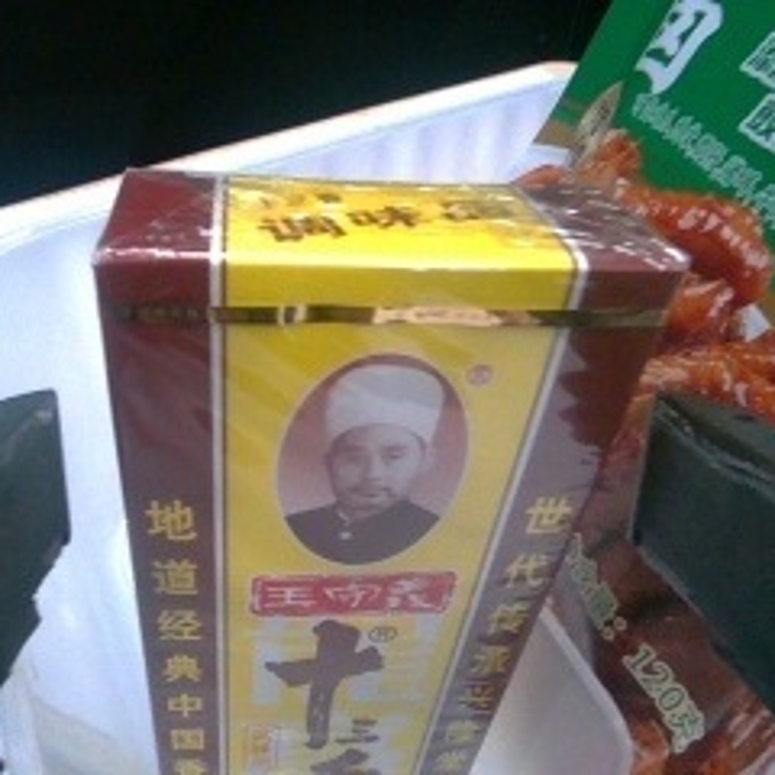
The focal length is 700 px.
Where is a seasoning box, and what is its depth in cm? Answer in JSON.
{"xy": [382, 337], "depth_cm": 7.2}
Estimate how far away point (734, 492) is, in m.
0.07
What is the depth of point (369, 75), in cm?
126.2
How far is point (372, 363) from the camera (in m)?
0.07
